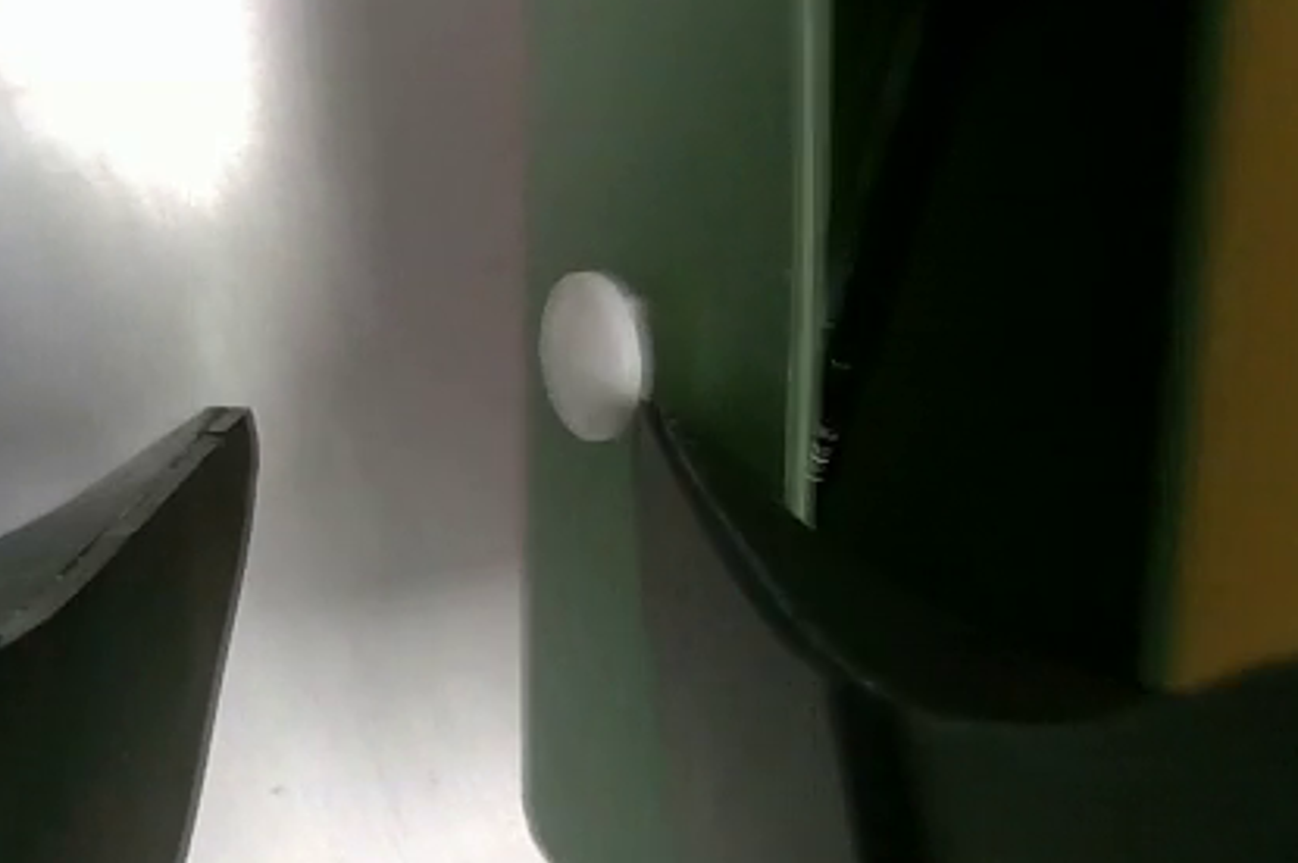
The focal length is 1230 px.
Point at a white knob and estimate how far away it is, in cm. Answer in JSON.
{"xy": [592, 351], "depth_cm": 14.8}
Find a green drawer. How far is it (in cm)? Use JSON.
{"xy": [674, 1], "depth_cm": 13.7}
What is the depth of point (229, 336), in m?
0.249
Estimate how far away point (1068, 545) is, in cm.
17.1
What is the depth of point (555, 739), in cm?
17.4
